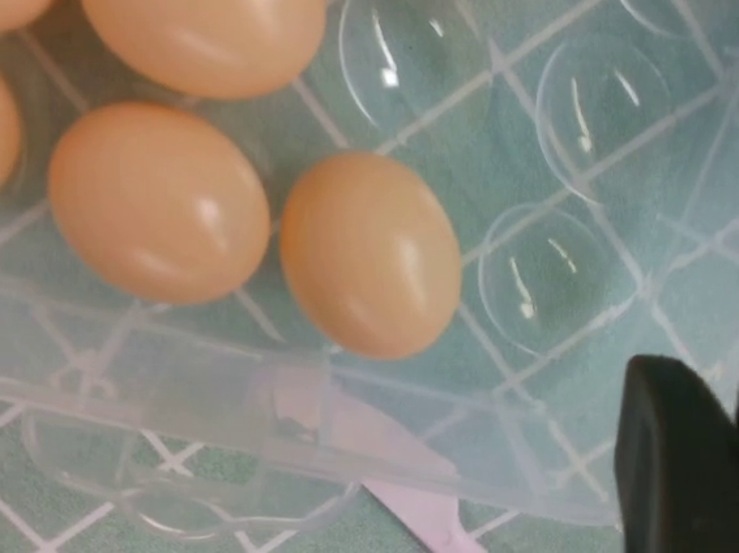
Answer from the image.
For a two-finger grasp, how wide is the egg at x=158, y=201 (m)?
0.051 m

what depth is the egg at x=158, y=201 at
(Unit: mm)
174 mm

